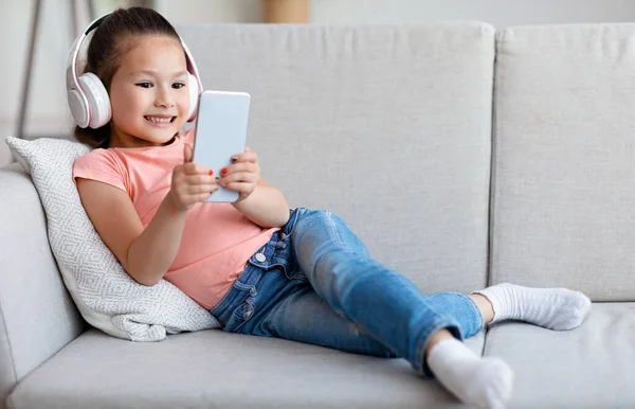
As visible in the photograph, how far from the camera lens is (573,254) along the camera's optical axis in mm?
1729

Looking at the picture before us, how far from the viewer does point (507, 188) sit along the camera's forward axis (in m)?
1.75

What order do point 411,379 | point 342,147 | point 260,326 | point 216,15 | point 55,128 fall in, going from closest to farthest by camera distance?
1. point 411,379
2. point 260,326
3. point 342,147
4. point 55,128
5. point 216,15

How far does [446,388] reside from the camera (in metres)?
1.21

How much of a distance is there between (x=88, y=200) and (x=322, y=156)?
0.51 m

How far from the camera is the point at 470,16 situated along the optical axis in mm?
3623

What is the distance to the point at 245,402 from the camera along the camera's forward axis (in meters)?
1.23

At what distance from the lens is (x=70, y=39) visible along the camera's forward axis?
243 centimetres

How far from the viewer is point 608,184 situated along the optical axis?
1.72 metres

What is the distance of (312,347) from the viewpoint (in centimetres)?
143

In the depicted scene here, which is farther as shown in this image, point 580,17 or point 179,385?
point 580,17

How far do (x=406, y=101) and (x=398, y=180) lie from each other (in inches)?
6.7

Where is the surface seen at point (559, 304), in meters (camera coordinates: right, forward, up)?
(0.44, 1.53, -0.18)

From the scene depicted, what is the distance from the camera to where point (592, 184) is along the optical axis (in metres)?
1.73

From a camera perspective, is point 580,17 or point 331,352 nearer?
point 331,352

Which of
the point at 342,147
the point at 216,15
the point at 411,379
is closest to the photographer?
the point at 411,379

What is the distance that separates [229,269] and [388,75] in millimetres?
571

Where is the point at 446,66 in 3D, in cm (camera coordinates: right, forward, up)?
(27, 179, 29)

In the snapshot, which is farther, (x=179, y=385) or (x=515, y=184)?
(x=515, y=184)

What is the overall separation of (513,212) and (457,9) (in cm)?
206

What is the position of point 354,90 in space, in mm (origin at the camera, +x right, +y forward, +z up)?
(78, 1793, 243)

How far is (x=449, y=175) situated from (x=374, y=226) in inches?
7.5

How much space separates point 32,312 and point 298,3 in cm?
244
